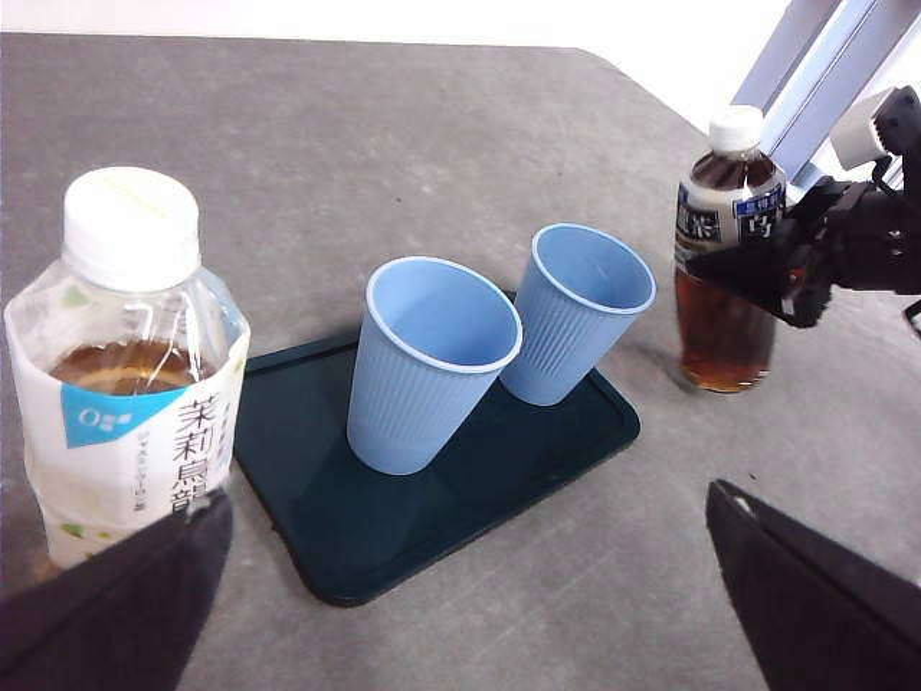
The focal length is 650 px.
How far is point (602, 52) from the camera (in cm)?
113.5
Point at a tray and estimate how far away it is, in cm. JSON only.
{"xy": [360, 529], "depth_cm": 35.3}
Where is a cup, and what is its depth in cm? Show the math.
Position in the image: (586, 284)
Opposite edges: (553, 404), (604, 234)
Span in pixels = √((604 − 553)² + (404 − 234)²) = 177 px
True span ≈ 12.2 cm
Depth = focal length × true span ÷ span in pixels = 650 × 12.2 ÷ 177 = 44.8 cm
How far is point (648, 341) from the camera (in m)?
0.568
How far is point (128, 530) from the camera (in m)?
0.206
